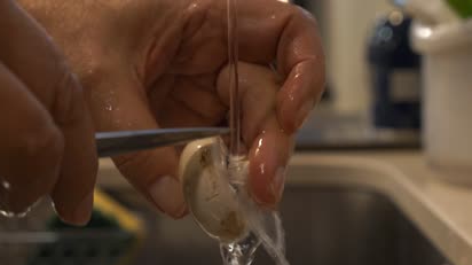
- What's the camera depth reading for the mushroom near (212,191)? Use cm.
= 47.3
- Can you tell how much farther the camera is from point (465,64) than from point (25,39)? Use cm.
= 29.1
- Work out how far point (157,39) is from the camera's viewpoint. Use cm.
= 51.4
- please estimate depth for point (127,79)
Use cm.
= 49.0
